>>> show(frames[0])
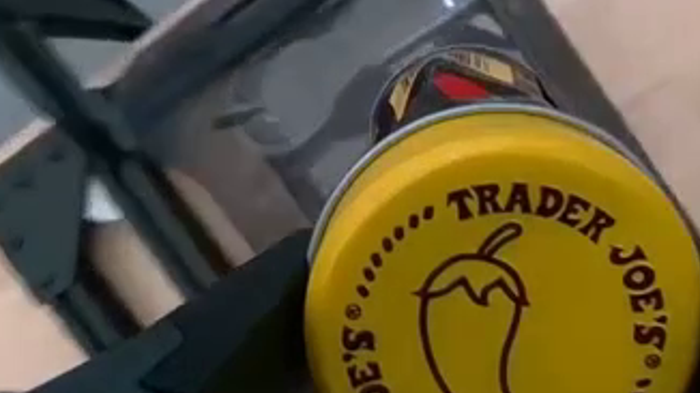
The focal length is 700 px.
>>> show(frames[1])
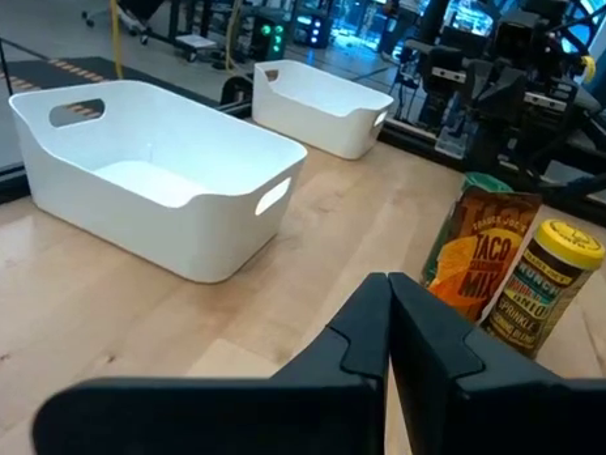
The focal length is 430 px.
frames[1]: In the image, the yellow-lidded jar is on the right.
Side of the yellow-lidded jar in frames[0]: right.
